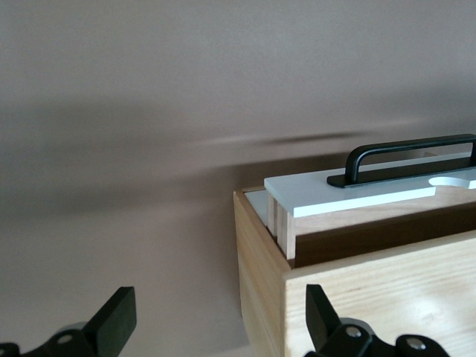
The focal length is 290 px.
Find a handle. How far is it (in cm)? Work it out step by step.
Location: (351, 178)
Edge pixels: (399, 141), (404, 178)
Size in the image = sqrt((404 - 399)^2 + (178 - 141)^2) = 37 px
Real size: about 3.8 cm
Depth = focal length * real size / size in the image = 290 * 3.8 / 37 = 29.8 cm
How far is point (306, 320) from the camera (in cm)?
14.8
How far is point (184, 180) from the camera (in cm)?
40.2
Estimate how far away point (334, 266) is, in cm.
25.2
